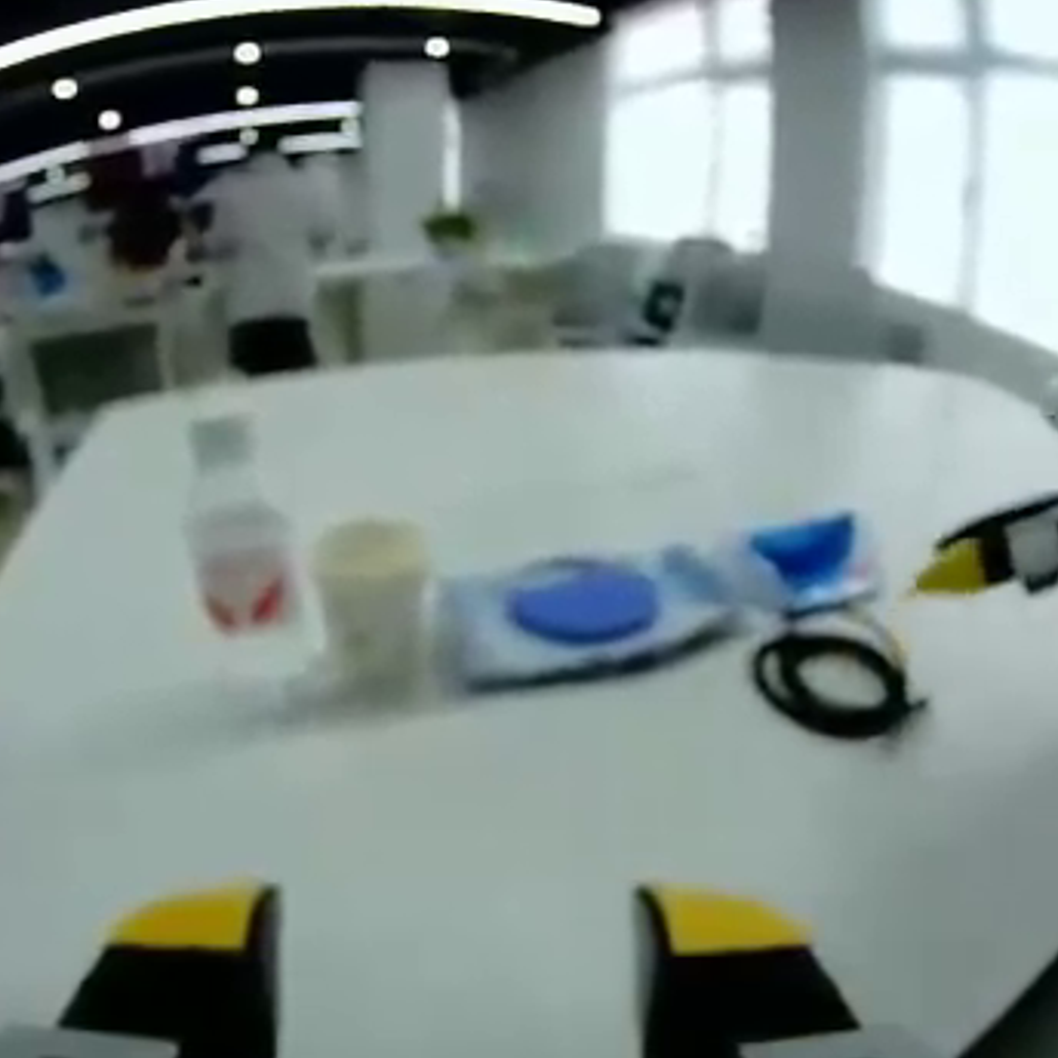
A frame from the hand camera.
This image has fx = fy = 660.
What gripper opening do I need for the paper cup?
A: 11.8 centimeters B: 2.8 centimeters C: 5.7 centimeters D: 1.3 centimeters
C
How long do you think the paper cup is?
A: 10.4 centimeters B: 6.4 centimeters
A
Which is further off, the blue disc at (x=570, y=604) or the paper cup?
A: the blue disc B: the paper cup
A
